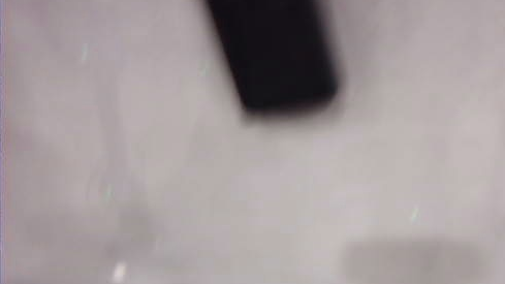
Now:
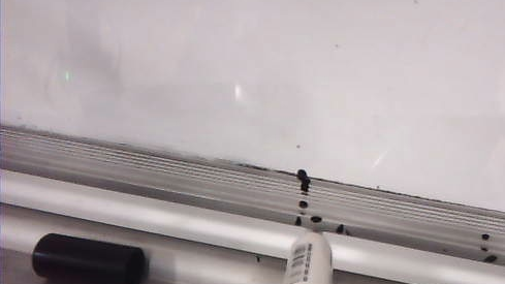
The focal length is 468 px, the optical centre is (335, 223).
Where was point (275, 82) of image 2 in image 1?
out of view
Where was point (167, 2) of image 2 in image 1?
out of view
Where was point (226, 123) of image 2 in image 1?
out of view
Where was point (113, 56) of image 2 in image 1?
out of view
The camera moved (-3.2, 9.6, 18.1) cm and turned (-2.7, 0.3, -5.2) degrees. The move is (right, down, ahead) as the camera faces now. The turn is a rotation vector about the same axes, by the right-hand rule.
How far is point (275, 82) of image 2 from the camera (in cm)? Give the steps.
Match in image 1: out of view, so can't triangulate
Estimated depth ~ 14.9 cm
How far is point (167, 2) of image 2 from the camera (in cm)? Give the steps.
Match in image 1: out of view, so can't triangulate
Estimated depth ~ 14.4 cm
